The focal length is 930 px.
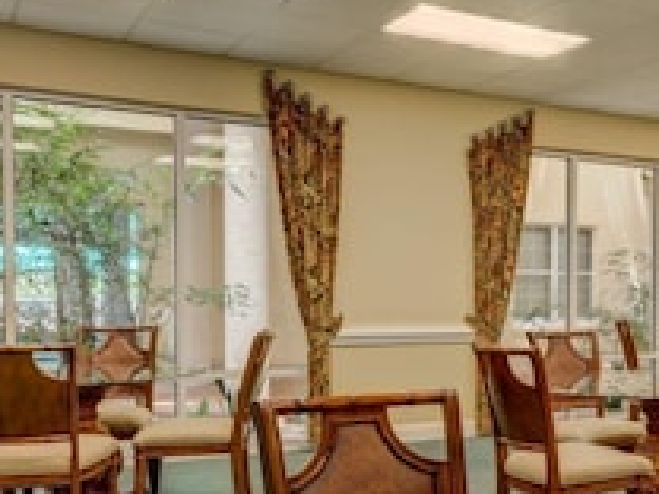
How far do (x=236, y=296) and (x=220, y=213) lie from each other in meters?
0.58

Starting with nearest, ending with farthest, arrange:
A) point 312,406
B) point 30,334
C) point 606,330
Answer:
point 312,406, point 30,334, point 606,330

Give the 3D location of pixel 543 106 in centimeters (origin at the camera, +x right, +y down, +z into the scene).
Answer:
(174, -115, 737)

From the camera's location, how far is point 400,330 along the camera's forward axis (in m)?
6.83

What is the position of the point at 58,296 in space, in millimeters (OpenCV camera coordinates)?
(-1579, 309, 6275)

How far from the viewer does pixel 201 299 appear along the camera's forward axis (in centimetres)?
667

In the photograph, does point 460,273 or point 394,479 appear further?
point 460,273

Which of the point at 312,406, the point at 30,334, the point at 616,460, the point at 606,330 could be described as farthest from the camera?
the point at 606,330

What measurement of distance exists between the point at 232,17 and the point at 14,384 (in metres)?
2.43

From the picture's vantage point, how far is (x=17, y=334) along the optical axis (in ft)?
20.1

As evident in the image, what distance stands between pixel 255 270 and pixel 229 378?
167 centimetres

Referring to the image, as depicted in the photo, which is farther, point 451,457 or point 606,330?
point 606,330

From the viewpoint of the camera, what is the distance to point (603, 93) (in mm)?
6825

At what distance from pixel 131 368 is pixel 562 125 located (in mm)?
3924

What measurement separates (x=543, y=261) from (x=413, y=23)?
296cm

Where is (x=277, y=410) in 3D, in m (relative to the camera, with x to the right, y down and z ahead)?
(-0.10, 0.36, 2.14)

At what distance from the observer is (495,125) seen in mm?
7180

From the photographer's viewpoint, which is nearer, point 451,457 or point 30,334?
point 451,457

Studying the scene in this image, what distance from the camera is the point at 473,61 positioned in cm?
610

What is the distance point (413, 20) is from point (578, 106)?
256 cm

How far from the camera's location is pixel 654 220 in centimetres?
796

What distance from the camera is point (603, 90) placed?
6713 mm

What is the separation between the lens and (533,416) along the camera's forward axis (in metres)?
3.43
